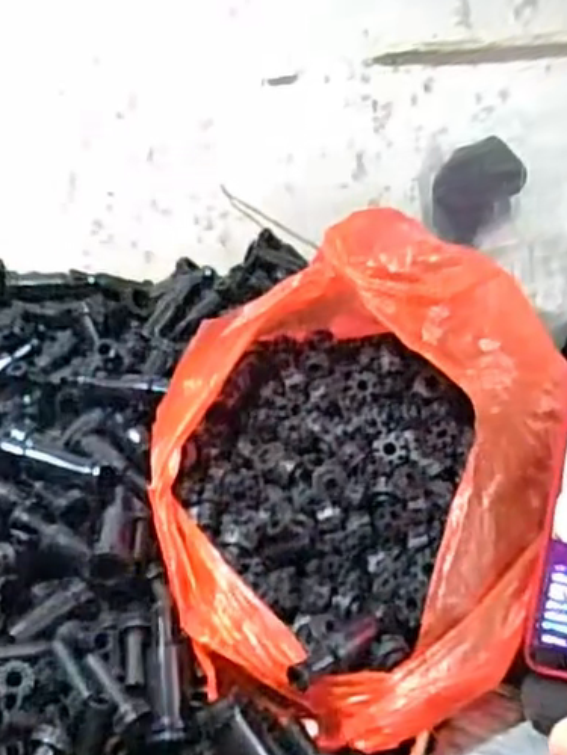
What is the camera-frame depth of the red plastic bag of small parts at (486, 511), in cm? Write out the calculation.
Opposite edges: (363, 209), (363, 753)
True size across the view ≈ 29.5 cm
Size in the image = 753 - 209 = 544 px
Focal length ≈ 910 px
Distance from the camera = focal length · true size / size in the image = 910 · 29.5 / 544 = 49.3 cm
